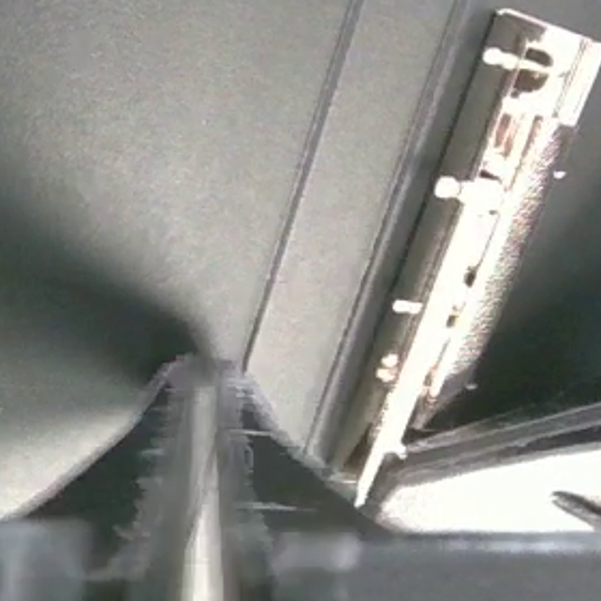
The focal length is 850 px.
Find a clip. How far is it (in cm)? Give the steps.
Position in the image: (481, 222)
Opposite edges: (396, 453), (553, 24)
Size in the image = sqrt((553 - 396)**2 + (453 - 24)**2) = 457 px
Actual size ~ 8.5 cm
Distance from the camera = focal length * actual size / size in the image = 850 * 8.5 / 457 = 15.8 cm
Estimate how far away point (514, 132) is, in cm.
14.8
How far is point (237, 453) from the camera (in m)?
0.101
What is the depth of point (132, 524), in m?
0.080
